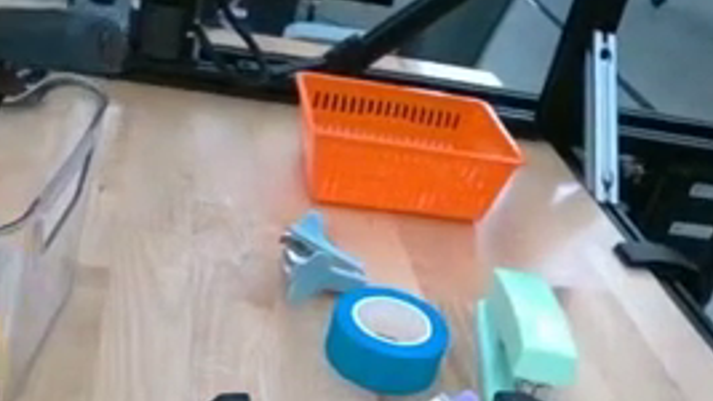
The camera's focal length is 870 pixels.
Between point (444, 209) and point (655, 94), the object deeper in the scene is point (655, 94).
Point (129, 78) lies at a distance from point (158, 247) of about 25.5 centimeters.
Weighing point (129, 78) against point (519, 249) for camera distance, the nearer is point (519, 249).
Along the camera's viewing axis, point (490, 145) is 64.8 centimeters out.
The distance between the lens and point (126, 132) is 63.2 centimeters.
